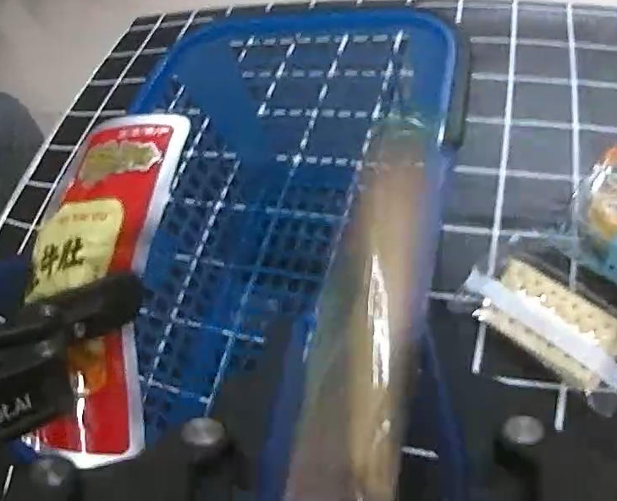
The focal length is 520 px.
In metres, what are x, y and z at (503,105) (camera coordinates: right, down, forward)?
(0.147, -0.109, 0.361)

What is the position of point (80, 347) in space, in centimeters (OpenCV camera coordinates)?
(-8.5, 3.7, 17.9)

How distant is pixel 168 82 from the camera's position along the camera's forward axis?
292 mm

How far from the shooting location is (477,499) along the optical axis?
7.0 cm

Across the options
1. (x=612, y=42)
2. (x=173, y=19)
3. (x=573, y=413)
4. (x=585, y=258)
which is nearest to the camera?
(x=573, y=413)

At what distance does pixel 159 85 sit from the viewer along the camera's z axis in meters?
0.285

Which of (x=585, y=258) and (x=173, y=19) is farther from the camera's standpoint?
(x=173, y=19)

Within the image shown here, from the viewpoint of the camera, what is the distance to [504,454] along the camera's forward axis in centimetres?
7.6

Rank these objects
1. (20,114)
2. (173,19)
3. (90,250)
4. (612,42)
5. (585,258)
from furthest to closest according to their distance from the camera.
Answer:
(20,114), (173,19), (612,42), (585,258), (90,250)

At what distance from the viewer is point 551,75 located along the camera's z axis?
36.1 cm

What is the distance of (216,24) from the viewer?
29.2 cm

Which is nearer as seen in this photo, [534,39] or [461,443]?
[461,443]

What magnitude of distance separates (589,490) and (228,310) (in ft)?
0.968

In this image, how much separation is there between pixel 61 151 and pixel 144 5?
4.316ft

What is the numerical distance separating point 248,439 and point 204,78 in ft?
0.891

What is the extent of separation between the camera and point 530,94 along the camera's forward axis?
35.9 centimetres

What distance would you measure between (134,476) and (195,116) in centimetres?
27.7

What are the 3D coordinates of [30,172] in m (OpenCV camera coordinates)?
(-0.305, -0.077, 0.503)

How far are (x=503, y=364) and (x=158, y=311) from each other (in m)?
0.209

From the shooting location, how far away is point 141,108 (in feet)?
0.898

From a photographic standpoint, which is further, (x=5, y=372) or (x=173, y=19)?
(x=173, y=19)

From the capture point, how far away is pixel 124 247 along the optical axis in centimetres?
18.3

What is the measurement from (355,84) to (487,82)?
11.0 centimetres
